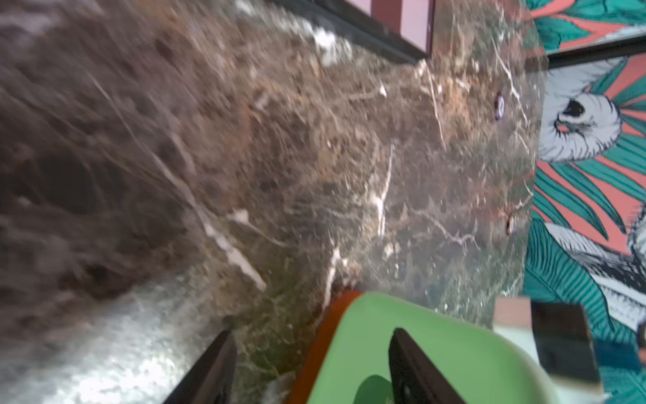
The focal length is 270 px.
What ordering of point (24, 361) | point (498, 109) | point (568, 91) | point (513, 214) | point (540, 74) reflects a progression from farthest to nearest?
point (568, 91)
point (540, 74)
point (513, 214)
point (498, 109)
point (24, 361)

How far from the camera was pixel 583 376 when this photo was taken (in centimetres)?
16.1

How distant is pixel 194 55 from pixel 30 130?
0.061 meters

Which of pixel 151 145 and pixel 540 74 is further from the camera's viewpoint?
pixel 540 74

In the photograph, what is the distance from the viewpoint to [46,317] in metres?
0.089

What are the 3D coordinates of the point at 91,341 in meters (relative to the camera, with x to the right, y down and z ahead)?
(-0.086, 0.048, 0.098)

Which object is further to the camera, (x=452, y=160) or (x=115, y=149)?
(x=452, y=160)

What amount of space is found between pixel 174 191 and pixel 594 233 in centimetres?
83.2

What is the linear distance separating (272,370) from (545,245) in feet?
2.504

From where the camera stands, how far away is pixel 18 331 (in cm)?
8.4

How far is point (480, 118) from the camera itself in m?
0.362

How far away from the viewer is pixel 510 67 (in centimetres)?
43.6

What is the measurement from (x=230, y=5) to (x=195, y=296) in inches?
4.93

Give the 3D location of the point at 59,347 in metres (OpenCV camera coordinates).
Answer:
(-0.092, 0.047, 0.092)

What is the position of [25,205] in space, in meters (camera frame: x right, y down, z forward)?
(-0.094, 0.001, 0.082)

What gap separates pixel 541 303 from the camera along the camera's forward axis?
16.7cm

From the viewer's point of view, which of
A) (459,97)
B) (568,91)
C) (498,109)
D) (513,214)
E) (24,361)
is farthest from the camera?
(568,91)

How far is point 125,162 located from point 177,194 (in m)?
0.022

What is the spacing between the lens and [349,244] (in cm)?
19.9

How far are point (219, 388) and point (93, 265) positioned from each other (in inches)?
2.47

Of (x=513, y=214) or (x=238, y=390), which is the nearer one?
(x=238, y=390)

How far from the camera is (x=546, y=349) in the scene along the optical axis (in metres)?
0.160

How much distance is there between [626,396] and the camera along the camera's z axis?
59.3cm
